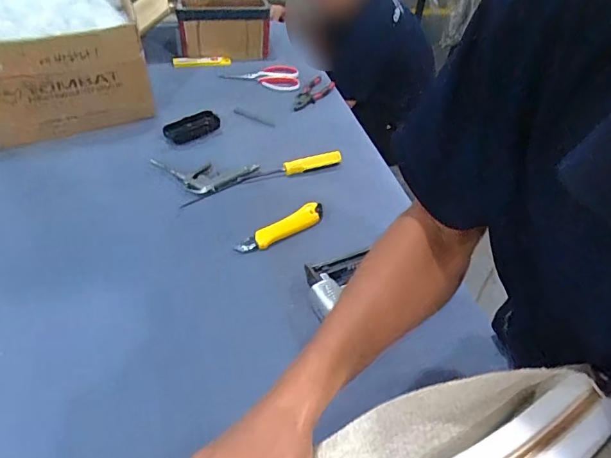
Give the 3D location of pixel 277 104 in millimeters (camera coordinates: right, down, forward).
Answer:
(-62, -275, 1003)

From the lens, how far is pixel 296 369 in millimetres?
332

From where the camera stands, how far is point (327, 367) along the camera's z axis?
0.331 meters

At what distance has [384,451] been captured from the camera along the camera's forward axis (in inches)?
13.42

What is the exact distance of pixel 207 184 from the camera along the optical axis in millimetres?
791

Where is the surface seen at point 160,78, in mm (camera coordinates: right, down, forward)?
(-324, -337, 1018)

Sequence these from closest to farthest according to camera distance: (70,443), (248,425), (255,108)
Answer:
1. (248,425)
2. (70,443)
3. (255,108)

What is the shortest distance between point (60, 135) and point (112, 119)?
0.101 metres

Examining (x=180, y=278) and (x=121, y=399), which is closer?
(x=121, y=399)

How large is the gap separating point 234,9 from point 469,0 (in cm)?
138.7

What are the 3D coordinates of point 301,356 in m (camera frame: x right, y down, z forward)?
(-0.003, 0.096, 0.343)

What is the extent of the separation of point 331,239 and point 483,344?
27.1cm

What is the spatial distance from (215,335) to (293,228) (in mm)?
213

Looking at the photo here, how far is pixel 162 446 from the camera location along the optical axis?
1.776 ft

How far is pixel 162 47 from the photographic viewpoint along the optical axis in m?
1.064

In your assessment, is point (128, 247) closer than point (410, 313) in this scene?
No

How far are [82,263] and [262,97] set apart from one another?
0.531 metres

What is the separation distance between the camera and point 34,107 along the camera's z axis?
2.679 feet

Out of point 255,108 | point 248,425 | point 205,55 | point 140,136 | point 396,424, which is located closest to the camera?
point 248,425

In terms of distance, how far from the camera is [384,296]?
368 mm

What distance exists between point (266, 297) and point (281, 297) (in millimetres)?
21

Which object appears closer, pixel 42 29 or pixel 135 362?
pixel 135 362

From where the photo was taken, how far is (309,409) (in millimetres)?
313
